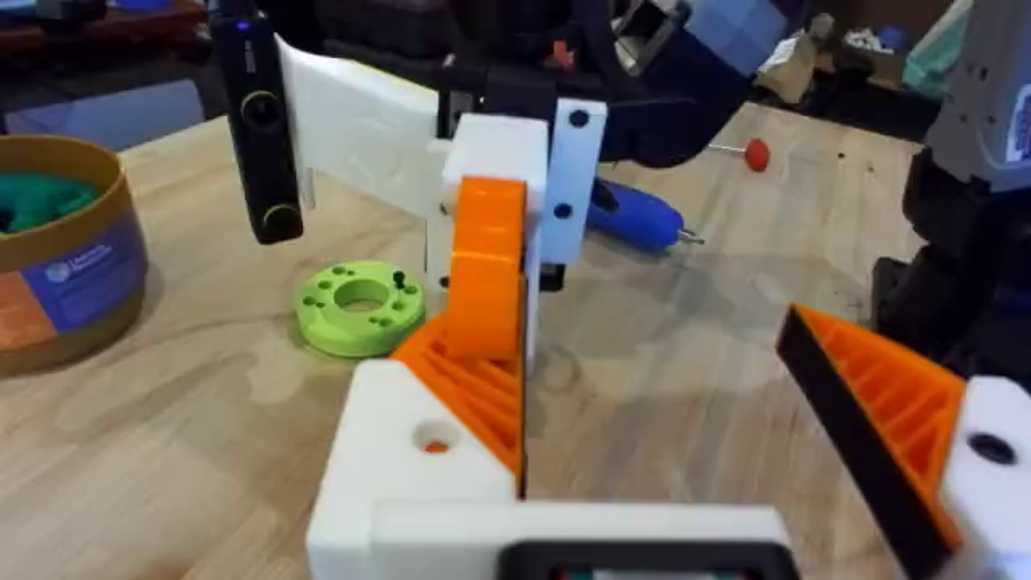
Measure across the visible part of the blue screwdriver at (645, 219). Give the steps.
True size ≈ 4.6 cm
Edge pixels: (634, 245), (656, 196)
Size in the image = sqrt((656 - 634)^2 + (245 - 196)^2) = 54 px
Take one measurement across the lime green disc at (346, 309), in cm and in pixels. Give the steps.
True size ≈ 8.6 cm
Edge pixels: (295, 309), (424, 309)
Size in the image = 424 - 295 = 129 px
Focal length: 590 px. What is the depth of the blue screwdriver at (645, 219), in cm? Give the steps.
Distance from the camera = focal length * true size / size in the image = 590 * 4.6 / 54 = 50.3 cm
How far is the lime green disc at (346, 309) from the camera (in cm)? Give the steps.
Distance from the camera = focal length * true size / size in the image = 590 * 8.6 / 129 = 39.3 cm
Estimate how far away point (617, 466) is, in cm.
34.4
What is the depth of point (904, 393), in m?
0.14
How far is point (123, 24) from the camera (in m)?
1.27
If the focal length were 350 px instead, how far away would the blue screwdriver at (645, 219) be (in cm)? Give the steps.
Distance from the camera = focal length * true size / size in the image = 350 * 4.6 / 54 = 29.8 cm
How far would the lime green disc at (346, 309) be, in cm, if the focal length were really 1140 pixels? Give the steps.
Distance from the camera = focal length * true size / size in the image = 1140 * 8.6 / 129 = 76.0 cm
